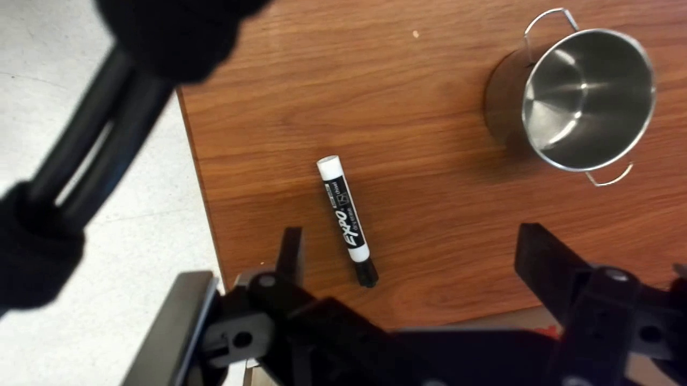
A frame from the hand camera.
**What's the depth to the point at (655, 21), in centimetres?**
32.7 centimeters

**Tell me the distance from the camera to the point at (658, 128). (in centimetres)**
35.0 centimeters

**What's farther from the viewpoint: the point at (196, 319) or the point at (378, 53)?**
the point at (378, 53)

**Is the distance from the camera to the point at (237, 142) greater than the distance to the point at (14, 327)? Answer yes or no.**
no

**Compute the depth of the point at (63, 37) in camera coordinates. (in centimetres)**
91.8 centimeters

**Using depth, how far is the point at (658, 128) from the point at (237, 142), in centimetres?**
36.6 centimeters

